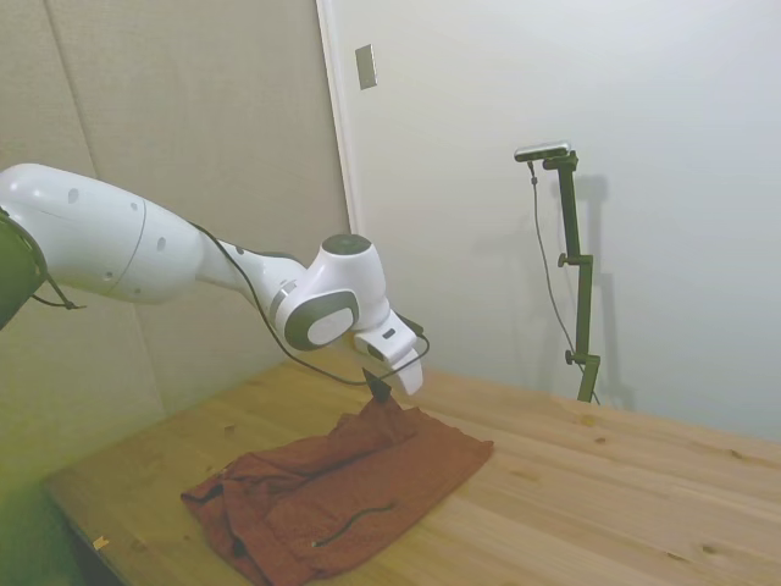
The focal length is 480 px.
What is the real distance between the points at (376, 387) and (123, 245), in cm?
50.1
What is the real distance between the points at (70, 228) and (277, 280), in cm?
28.4
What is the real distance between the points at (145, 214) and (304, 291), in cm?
22.1
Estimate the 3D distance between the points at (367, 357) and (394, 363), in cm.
7.9
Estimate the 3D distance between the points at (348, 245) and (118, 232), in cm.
28.5
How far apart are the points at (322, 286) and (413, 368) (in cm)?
19.8
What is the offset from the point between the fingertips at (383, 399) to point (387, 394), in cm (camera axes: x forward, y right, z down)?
-1.7, 0.7, -1.2
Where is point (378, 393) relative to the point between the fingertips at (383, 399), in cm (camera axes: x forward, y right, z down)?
-2.9, -0.8, -1.7
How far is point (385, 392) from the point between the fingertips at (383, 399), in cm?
3.6
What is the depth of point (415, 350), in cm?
73.7
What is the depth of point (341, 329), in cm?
66.1
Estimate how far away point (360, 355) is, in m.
0.803
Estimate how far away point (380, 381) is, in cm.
81.9
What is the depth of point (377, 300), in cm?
70.1
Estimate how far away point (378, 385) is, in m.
0.831
